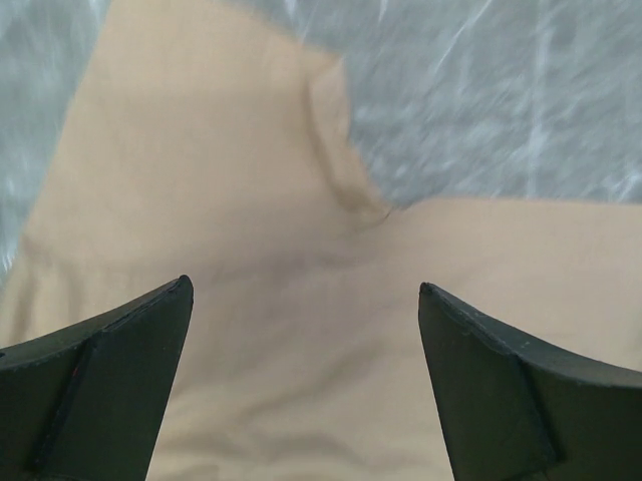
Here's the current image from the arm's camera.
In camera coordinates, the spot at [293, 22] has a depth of 0.25 m.
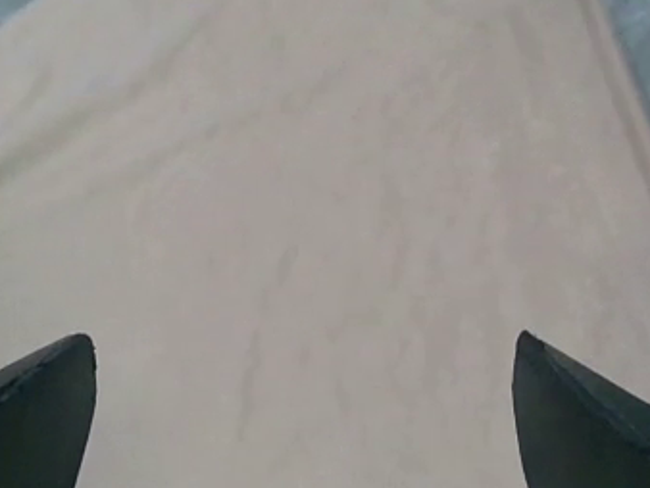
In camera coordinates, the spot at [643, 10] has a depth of 0.32 m.
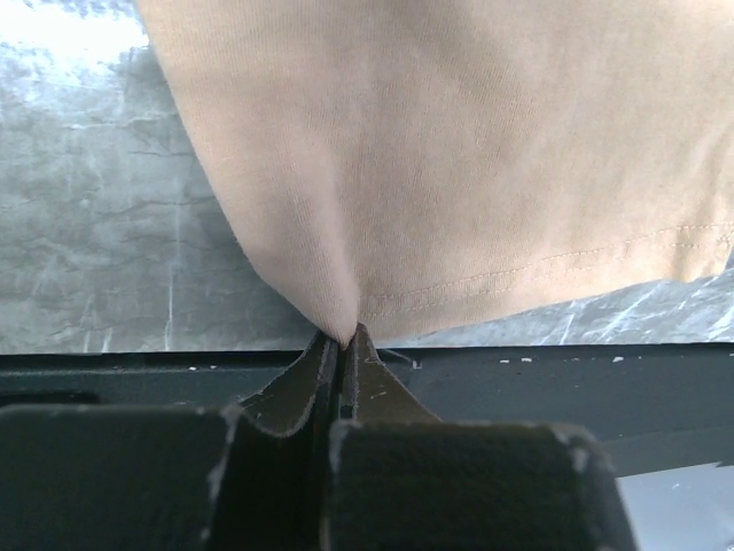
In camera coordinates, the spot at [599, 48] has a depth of 0.11 m.
